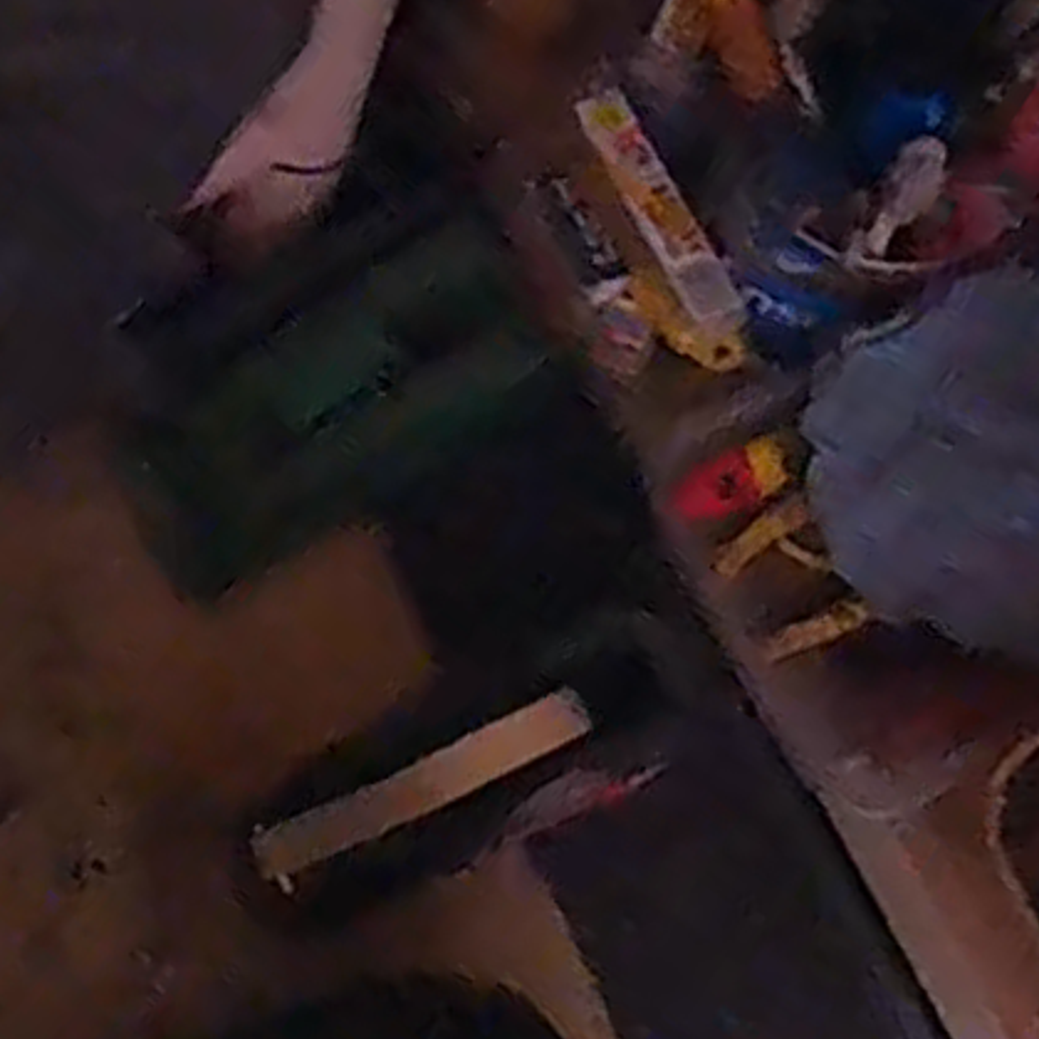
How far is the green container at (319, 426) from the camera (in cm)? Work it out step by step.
Edge pixels: (145, 512), (513, 271)
Physical span ≈ 19.2 cm
Apparent span = √((513 - 145)² + (512 - 271)²) = 440 px
Focal length ≈ 1480 px
Depth = focal length · physical span / apparent span = 1480 · 19.2 / 440 = 64.6 cm
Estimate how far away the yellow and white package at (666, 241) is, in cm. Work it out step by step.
Edge pixels: (610, 85), (723, 372)
Physical span ≈ 11.6 cm
Apparent span = √((723 - 610)² + (372 - 85)²) = 308 px
Depth = focal length · physical span / apparent span = 1480 · 11.6 / 308 = 55.7 cm
